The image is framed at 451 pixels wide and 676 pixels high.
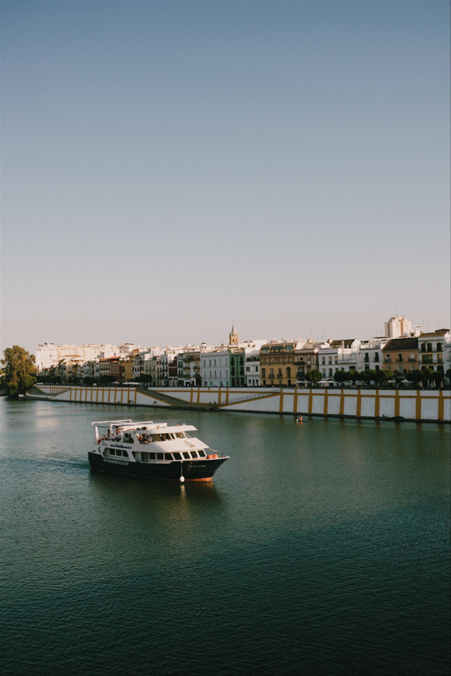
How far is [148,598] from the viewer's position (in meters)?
24.2

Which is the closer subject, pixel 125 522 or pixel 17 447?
pixel 125 522

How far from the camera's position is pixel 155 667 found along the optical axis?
1989cm

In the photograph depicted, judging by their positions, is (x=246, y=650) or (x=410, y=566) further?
(x=410, y=566)

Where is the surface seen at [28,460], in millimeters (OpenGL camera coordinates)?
(-18578, -11624, -55781)

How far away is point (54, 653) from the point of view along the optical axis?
2064 centimetres

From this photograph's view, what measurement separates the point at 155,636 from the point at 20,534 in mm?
13678

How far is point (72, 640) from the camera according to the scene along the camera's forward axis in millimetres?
21312

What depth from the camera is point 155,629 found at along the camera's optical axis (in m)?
22.0

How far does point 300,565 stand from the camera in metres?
27.0

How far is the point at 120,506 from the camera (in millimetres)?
38094

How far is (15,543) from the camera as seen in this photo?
101 feet

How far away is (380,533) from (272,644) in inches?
471

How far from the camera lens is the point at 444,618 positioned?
22.6 m

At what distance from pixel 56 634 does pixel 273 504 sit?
59.3 feet

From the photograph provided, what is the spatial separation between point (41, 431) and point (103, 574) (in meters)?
55.7

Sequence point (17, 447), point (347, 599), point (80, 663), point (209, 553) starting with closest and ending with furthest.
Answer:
point (80, 663) → point (347, 599) → point (209, 553) → point (17, 447)

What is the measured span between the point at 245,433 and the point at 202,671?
165 feet

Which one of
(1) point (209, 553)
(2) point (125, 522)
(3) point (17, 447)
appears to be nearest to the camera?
(1) point (209, 553)

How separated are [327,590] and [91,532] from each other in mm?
13937

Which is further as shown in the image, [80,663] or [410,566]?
[410,566]

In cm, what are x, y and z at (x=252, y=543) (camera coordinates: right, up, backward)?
(139, -1041, -2995)

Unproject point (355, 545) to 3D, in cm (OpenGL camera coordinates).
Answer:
(641, -1030, -2923)
